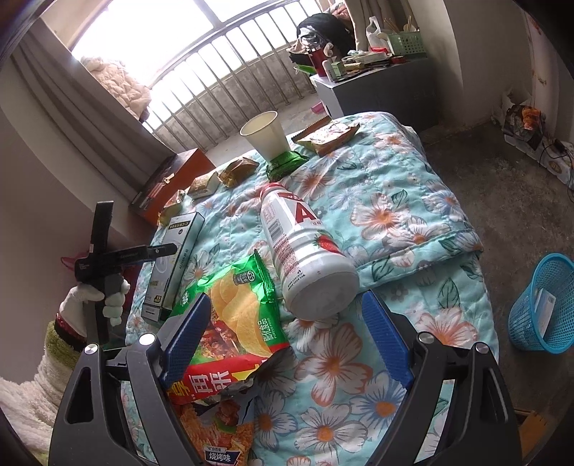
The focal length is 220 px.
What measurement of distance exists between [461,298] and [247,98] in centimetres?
229.8

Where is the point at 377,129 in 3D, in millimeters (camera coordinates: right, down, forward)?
(155, -178, 314)

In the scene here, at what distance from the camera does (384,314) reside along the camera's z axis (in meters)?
0.09

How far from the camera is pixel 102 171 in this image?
1.00m

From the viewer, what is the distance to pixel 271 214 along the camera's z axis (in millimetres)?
237

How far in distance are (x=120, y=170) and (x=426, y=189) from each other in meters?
1.56

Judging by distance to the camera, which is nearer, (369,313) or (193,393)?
(369,313)

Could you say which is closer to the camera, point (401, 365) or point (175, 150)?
point (401, 365)

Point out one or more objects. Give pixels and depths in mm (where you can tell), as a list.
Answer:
- torn chip bag [240,308]: 227 mm
- blue basket [541,304]
- white bottle [305,258]: 169 mm

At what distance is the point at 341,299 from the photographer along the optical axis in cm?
17.7

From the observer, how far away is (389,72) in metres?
0.68

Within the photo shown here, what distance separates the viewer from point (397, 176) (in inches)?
9.58

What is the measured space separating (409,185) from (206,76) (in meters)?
2.20

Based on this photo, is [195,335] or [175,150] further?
[175,150]

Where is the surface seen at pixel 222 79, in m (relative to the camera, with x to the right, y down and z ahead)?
(-0.594, -1.510, 1.663)

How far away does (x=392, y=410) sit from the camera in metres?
0.12

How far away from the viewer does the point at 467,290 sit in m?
0.15

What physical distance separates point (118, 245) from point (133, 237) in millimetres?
127
